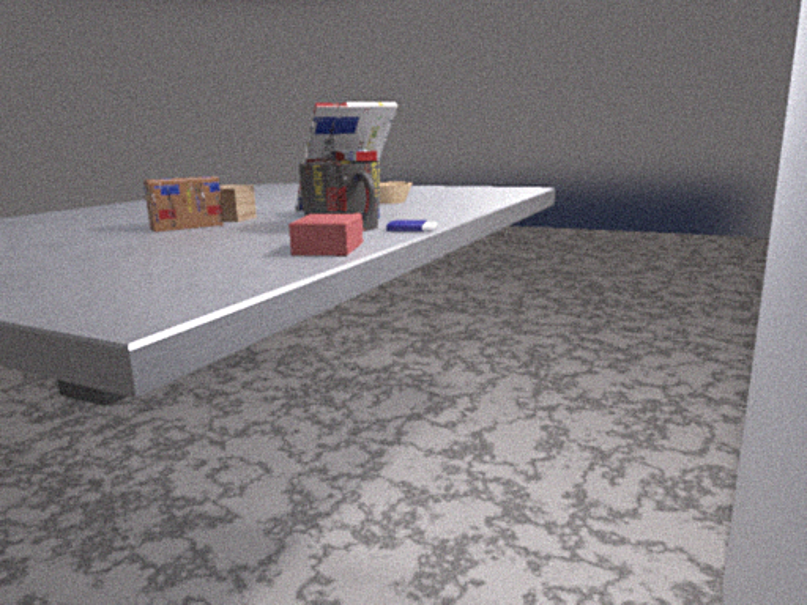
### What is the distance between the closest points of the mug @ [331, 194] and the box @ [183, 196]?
About 4.3 in.

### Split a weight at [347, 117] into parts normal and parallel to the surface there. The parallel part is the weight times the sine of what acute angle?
About 46°.

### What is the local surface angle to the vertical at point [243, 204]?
About 1°.

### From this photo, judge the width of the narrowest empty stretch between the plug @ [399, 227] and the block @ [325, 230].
About 2.7 in.

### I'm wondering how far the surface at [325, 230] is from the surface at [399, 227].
About 5.3 in.

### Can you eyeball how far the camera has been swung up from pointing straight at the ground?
About 74°.

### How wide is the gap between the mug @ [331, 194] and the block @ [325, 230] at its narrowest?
About 1.6 in.

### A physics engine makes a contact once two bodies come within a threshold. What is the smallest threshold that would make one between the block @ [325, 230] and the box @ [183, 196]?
About 7.5 in.

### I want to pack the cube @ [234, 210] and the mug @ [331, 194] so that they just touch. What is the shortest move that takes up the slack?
About 4.3 in.

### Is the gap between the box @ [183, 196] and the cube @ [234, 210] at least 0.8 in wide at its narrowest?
No.

